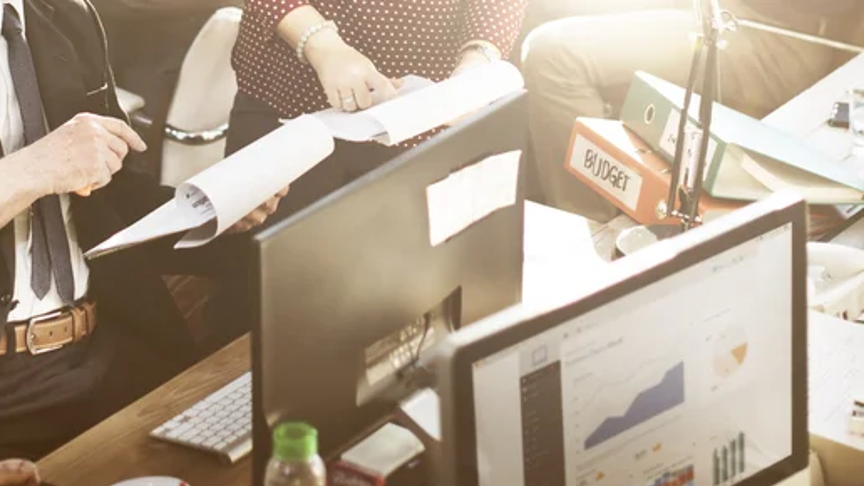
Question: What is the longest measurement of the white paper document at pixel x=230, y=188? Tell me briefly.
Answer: 0.28 metres, roughly.

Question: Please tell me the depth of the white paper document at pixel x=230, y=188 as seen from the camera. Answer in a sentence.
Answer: Its depth is about 1.91 metres.

